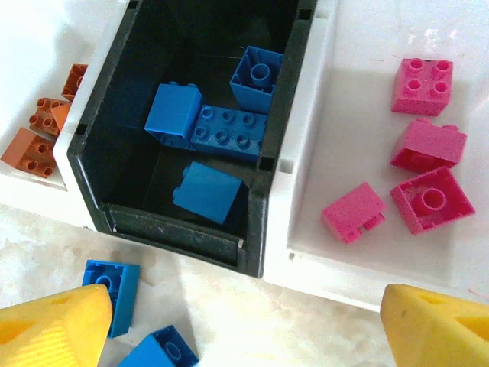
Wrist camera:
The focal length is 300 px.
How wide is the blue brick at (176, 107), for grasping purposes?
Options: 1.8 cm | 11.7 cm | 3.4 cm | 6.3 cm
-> 3.4 cm
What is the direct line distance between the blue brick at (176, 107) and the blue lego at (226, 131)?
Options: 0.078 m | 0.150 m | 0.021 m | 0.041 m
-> 0.041 m
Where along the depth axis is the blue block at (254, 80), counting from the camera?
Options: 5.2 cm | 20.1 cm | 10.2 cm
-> 20.1 cm
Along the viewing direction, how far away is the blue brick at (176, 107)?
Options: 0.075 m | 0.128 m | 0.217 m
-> 0.217 m
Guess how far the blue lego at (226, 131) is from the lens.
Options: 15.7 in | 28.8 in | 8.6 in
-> 8.6 in
